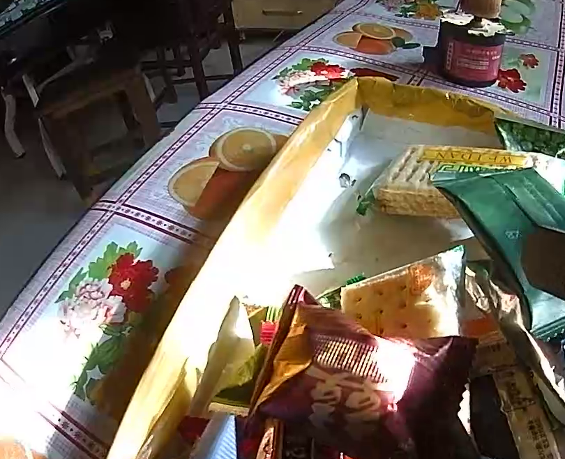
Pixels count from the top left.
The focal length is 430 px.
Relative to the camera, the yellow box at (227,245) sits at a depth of 17 cm.
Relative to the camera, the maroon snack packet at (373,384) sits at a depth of 11 cm.
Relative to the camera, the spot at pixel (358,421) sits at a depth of 10 cm.
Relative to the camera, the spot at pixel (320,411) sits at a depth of 11 cm.
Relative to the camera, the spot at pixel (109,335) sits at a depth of 20 cm.
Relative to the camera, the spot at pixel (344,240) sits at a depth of 22 cm.
